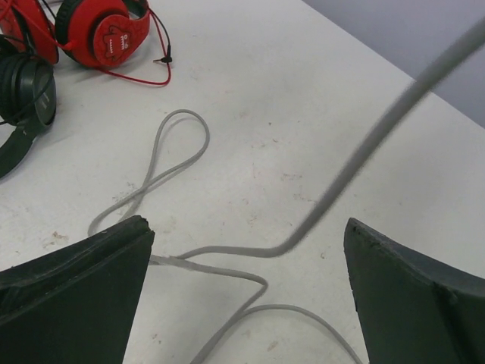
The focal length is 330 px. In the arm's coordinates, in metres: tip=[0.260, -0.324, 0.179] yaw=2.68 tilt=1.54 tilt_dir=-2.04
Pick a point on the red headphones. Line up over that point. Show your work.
Red headphones: at (98, 34)
Spot straight below the gripper: (202, 320)
Offset right in the image: about -0.152 m
Offset up in the image: about 0.269 m
Image right, in the arm's axes = (cos(yaw), sin(yaw)) = (cos(2.68), sin(2.68)) = (-0.895, 0.445)
Image up, in the arm's axes = (-sin(yaw), cos(yaw)) = (-0.445, -0.895)
Move = offset right * image right + offset up * image up = -0.152 * (-0.895, 0.445) + 0.269 * (-0.445, -0.895) = (0.016, -0.308) m
New position = tip + move = (0.260, -0.324) + (0.016, -0.308) = (0.276, -0.632) m
Length of the move = sqrt(0.016^2 + (-0.308)^2) = 0.308 m
Already lined up (within 0.02 m)? 0.308 >= 0.02, so no
